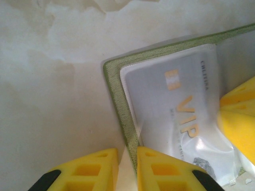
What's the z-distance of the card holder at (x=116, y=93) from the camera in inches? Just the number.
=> 4
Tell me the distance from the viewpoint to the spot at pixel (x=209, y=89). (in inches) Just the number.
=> 4
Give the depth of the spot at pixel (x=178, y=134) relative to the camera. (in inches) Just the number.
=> 4
